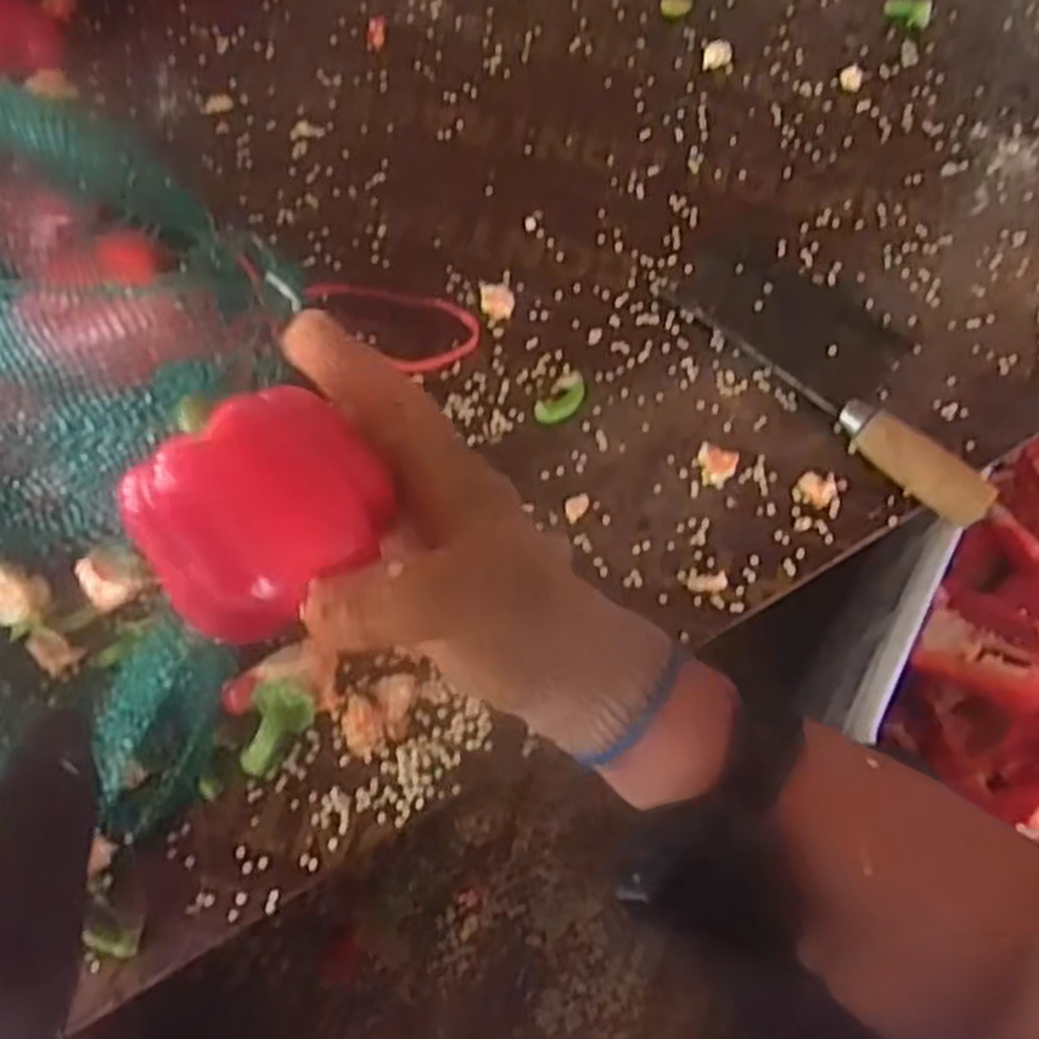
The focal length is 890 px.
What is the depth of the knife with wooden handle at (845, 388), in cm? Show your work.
Edges: (699, 254), (996, 495)
Real size ~ 24.5 cm
Apparent size = sqrt((996 - 699)**2 + (495 - 254)**2) = 382 px
Distance from the camera = focal length * real size / apparent size = 890 * 24.5 / 382 = 57.1 cm
